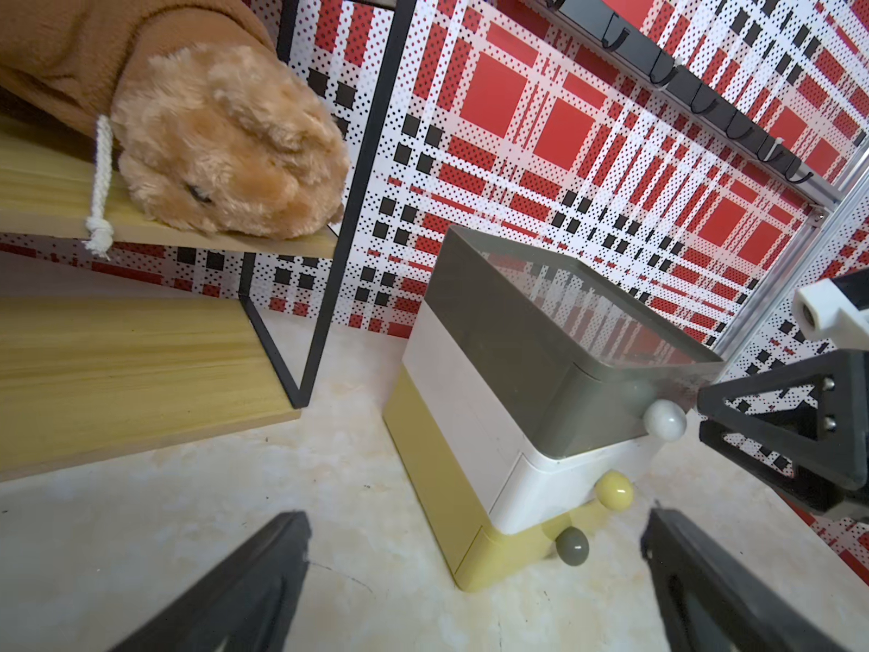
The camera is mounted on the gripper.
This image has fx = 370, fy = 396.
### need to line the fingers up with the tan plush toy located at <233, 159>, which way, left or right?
I'd say left.

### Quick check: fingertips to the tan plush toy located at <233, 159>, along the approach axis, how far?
The tan plush toy located at <233, 159>: 0.148 metres.

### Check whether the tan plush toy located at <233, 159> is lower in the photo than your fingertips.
No.

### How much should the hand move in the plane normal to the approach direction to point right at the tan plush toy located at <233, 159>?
You'd move 0.129 metres to the left and 0.072 metres up.

